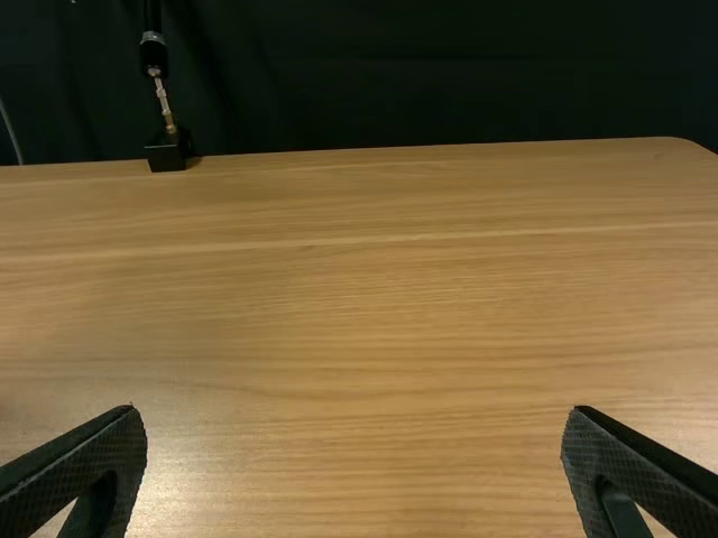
Does the surface at x=580, y=324 lie beyond 20 cm of the camera?
yep

Seen from the camera, which is farther off, the surface at x=535, y=216 or the surface at x=298, y=383? Use a full sentence.
Between the surface at x=298, y=383 and the surface at x=535, y=216, the one that lies farther from the camera is the surface at x=535, y=216.

I'm trying to tell which is farther from the camera, the surface at x=488, y=254 or the surface at x=55, y=167. Use a full sentence.
Of the surface at x=488, y=254 and the surface at x=55, y=167, the more distant from the viewpoint is the surface at x=55, y=167.

Which is farther out, the surface at x=511, y=294 or the surface at x=651, y=118? Use a full sentence.
As for the surface at x=511, y=294 and the surface at x=651, y=118, the farther away is the surface at x=651, y=118.

How far are the surface at x=298, y=383 and the surface at x=55, y=167 from each other? Use a full sentence.
The distance from the surface at x=298, y=383 to the surface at x=55, y=167 is 53.4 cm.

Tell me the distance between the surface at x=580, y=324 and the surface at x=488, y=254. Use a full sentence.
Taking depth into account, the surface at x=580, y=324 and the surface at x=488, y=254 are 10.2 cm apart.

